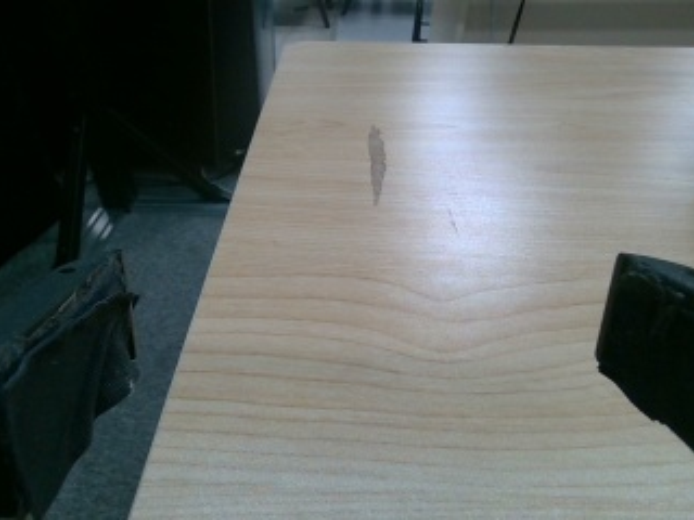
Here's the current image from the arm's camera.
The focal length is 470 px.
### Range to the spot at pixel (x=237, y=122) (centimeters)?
116.5 cm

